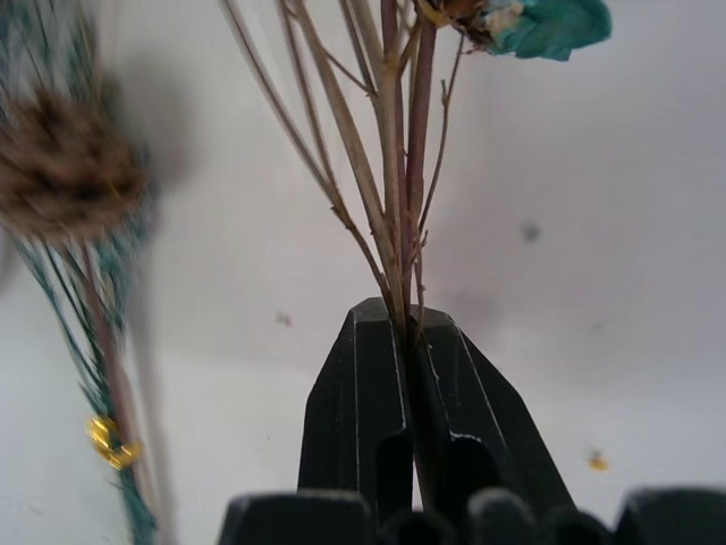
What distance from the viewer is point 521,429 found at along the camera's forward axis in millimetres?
65

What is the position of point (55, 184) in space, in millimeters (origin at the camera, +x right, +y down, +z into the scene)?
(-84, -24, 124)

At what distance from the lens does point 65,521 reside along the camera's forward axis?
7.29 inches

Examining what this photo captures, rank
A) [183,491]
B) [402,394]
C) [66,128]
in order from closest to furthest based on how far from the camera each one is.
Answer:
[402,394], [66,128], [183,491]

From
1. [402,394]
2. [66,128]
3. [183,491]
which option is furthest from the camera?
[183,491]

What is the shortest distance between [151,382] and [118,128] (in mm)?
91

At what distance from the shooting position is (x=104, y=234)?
13.9 cm

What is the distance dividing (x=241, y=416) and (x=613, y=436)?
0.407ft

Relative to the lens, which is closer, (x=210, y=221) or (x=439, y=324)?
(x=439, y=324)

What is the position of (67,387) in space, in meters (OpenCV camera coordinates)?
(-0.113, 0.045, 0.173)

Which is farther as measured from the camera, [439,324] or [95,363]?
[95,363]

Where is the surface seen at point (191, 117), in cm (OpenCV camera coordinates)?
(-5.4, -5.0, 14.5)

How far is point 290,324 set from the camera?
151 millimetres

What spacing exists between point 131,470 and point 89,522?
36 mm

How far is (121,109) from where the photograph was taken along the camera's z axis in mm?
148

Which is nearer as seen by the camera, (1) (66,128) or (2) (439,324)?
(2) (439,324)

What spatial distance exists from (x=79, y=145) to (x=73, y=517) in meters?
0.155

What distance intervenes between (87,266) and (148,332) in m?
0.031

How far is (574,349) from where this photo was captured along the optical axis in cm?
13.4

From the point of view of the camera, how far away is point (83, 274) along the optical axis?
158 mm

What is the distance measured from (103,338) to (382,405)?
0.137 metres

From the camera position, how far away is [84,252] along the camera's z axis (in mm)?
155

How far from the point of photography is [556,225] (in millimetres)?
129
